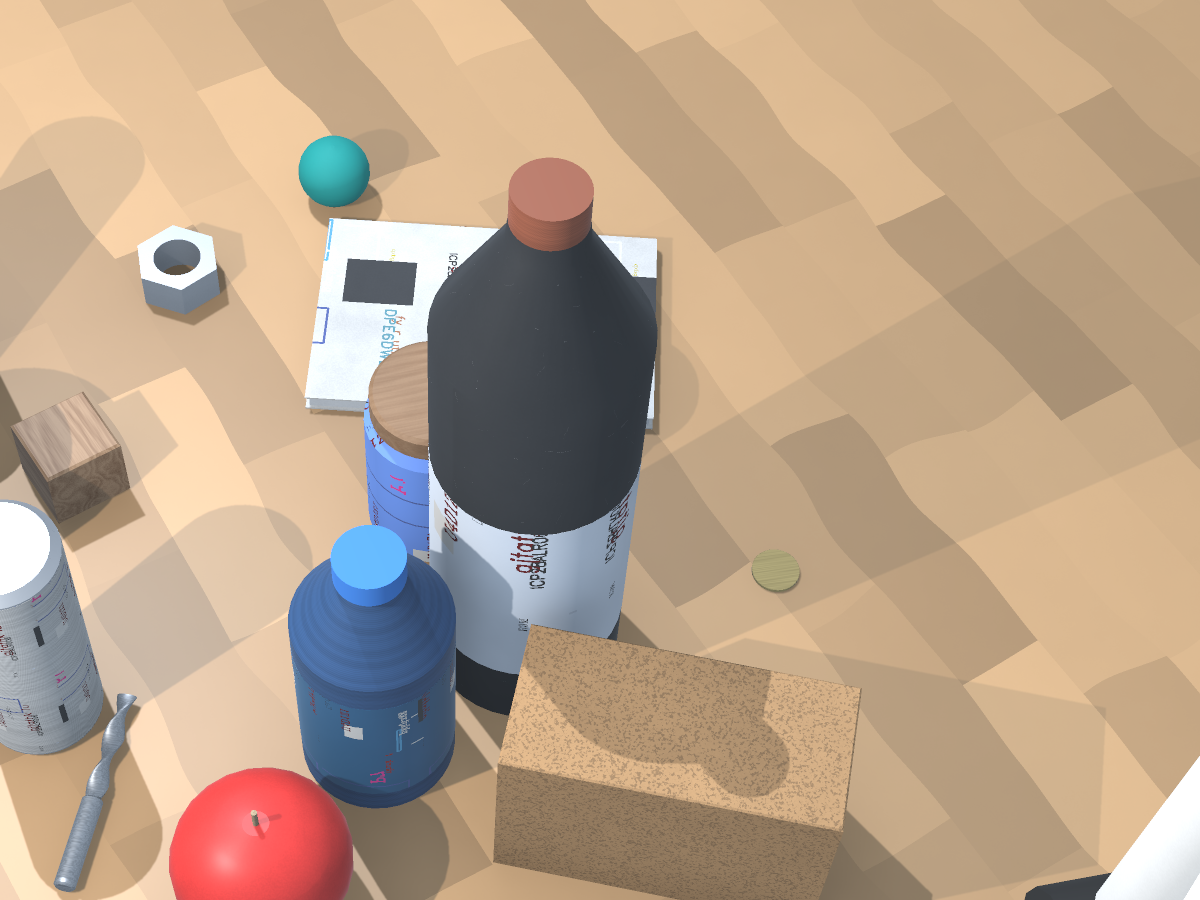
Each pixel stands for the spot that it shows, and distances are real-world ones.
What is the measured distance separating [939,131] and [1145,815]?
428mm

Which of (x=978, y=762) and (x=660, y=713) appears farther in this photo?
(x=978, y=762)

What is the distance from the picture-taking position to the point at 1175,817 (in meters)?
0.623

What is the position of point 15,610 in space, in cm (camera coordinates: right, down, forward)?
(-23.3, 6.4, 82.8)

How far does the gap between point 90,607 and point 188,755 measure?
93 mm

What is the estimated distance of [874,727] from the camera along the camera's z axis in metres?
0.964

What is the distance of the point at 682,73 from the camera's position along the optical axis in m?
1.202

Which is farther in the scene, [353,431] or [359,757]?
[353,431]

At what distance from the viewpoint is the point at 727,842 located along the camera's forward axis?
33.60 inches

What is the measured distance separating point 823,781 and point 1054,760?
17.2cm

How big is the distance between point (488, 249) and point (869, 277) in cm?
41.0

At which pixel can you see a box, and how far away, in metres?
(672,771), 0.836 metres

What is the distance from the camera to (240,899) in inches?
32.84

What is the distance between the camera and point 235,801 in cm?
84.9

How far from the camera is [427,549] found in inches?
38.77

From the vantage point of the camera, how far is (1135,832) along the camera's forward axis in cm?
94.1

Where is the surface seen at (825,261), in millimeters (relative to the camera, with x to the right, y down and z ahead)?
(122, -102, 1126)

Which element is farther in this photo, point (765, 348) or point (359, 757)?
point (765, 348)
